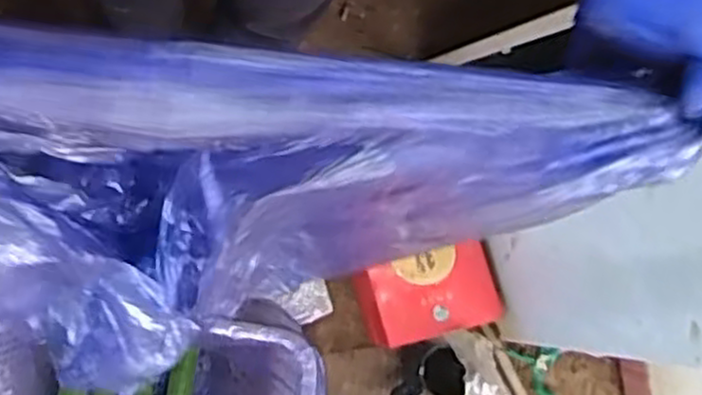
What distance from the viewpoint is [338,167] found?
50.6 cm

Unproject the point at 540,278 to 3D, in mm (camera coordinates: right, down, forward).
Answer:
(238, 101, 1097)

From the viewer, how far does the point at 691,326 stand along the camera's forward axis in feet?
2.72

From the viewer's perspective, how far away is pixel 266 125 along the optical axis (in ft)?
1.36

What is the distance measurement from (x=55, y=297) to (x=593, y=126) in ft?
1.69

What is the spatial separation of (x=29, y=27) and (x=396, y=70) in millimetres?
206

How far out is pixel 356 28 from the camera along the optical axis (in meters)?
1.32

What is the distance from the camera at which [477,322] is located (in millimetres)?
1210

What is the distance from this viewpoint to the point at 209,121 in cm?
40.9

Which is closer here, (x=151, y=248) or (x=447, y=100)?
(x=447, y=100)

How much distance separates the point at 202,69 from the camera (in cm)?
39.5

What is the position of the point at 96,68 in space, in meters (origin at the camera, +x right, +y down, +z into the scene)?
(-0.143, -0.072, 0.384)

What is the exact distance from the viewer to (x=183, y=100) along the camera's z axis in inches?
15.75

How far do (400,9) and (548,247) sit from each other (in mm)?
508

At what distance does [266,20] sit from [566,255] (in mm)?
481

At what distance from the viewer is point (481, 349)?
3.883ft

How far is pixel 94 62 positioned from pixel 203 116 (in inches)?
2.74

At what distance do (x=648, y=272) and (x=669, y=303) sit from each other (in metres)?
0.04

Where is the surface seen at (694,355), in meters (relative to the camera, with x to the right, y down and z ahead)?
(0.320, 0.148, 0.848)
